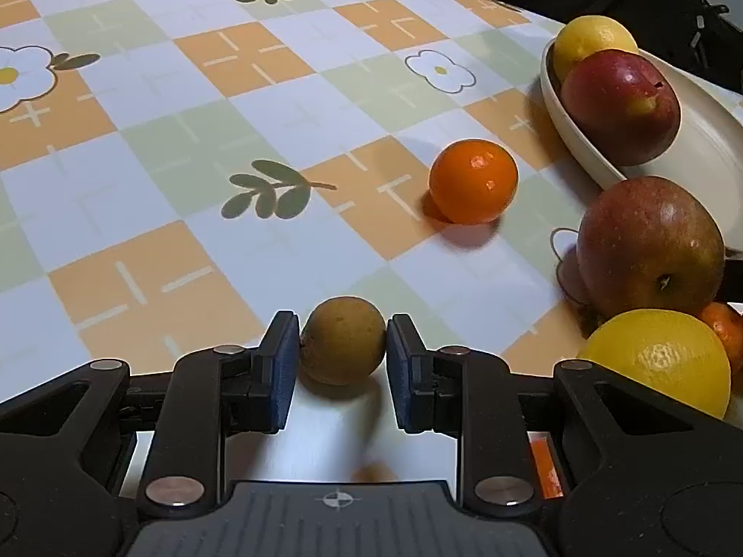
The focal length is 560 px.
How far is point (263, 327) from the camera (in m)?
0.186
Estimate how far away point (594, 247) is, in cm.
20.5
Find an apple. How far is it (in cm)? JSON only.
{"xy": [618, 99], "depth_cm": 25.0}
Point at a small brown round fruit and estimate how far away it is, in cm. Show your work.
Pixel: (344, 328)
Endpoints: (341, 385), (344, 296)
Size in pixels = √((344 - 341)² + (385 - 296)²) = 89 px
Actual size ≈ 2.6 cm
Depth = focal length · actual size / size in pixels = 560 · 2.6 / 89 = 16.4 cm
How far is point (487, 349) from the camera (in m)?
0.199
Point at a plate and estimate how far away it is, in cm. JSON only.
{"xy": [714, 156], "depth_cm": 33.9}
